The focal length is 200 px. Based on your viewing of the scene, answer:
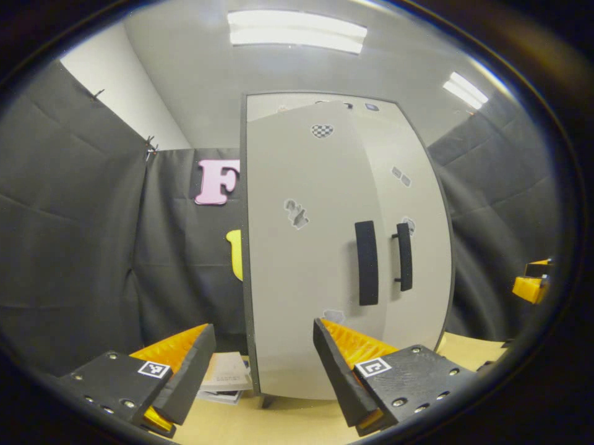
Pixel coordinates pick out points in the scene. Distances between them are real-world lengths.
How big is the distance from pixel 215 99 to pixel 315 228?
2.808 meters

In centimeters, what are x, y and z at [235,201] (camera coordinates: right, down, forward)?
(-33.7, -13.2, 104.7)

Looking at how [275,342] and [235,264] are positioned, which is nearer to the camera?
[275,342]

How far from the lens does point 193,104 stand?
2064 mm

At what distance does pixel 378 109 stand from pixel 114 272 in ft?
4.308

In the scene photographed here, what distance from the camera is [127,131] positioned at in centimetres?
75.2

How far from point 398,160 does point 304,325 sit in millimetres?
477

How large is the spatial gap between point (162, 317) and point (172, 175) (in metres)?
0.959

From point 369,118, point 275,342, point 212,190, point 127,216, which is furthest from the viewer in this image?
point 212,190

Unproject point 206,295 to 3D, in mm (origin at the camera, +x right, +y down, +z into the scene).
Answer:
(-429, 410, 834)

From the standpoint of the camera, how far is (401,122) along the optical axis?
0.493 meters

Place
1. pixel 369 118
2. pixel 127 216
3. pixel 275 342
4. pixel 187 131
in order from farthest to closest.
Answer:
1. pixel 187 131
2. pixel 127 216
3. pixel 369 118
4. pixel 275 342

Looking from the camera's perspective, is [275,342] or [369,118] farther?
[369,118]

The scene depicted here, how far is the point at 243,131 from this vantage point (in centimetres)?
48.4

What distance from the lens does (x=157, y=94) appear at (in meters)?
1.558

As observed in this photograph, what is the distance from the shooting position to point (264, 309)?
365 mm

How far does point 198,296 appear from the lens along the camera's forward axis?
81.9 centimetres

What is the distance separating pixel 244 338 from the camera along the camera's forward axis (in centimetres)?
83.5

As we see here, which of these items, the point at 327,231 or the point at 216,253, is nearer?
the point at 327,231

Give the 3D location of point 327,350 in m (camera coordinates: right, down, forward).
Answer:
(0.023, 0.086, 0.095)

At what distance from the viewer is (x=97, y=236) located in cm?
53.2

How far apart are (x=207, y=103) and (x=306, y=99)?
8.230 ft

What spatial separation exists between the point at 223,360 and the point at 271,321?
549mm
